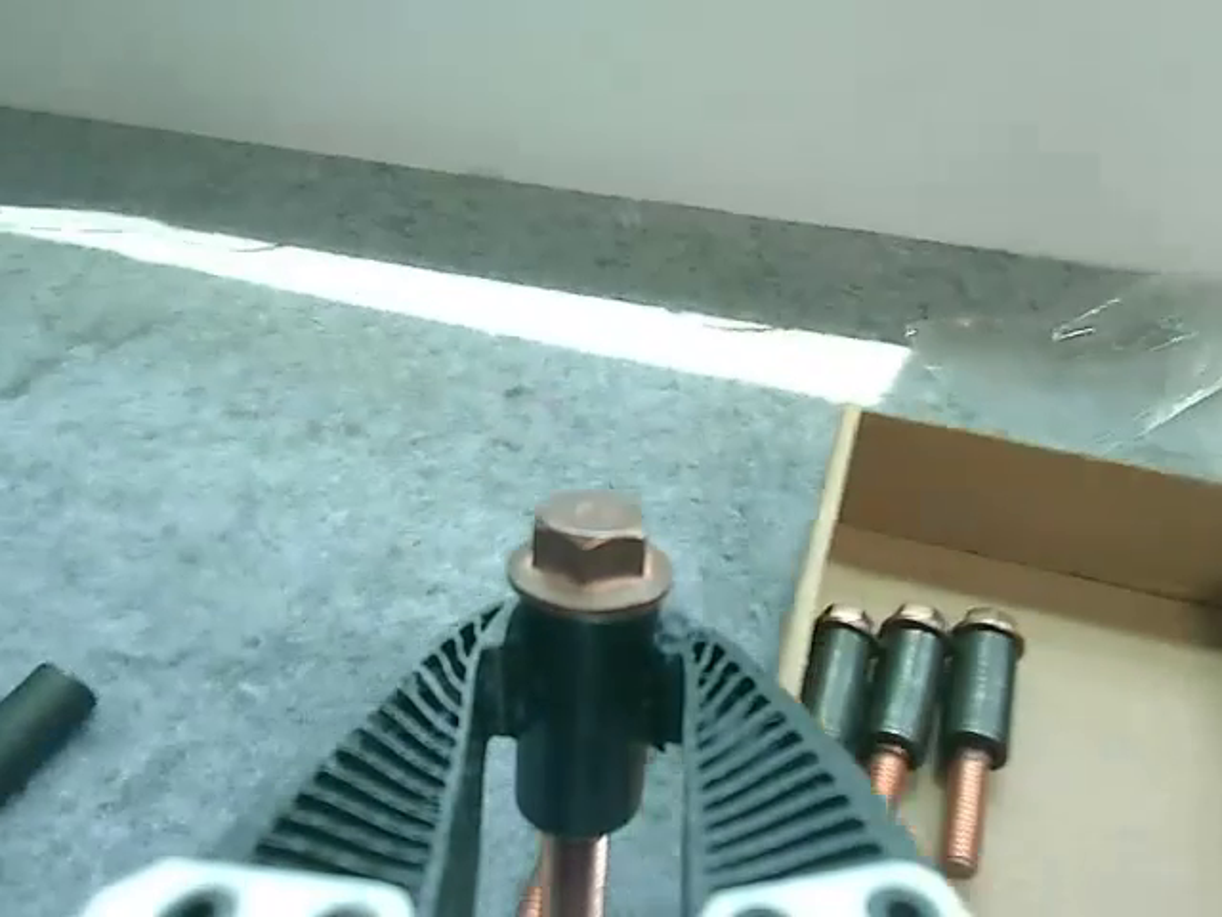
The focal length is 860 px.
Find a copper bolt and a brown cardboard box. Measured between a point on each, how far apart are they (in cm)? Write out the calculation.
Copper bolt: at (969, 768), depth ≈ 21.8 cm
Brown cardboard box: at (1100, 553), depth ≈ 27.1 cm
Offset in the image plane ≈ 7.9 cm
Depth offset = 27.1 - 21.8 = 5.3 cm
Straight-line distance = √(offset in the image plane² + depth offset²) = √(7.9² + 5.3²) = 9.5 cm
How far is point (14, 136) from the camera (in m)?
0.499
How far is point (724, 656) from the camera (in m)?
0.109
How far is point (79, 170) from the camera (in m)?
0.468
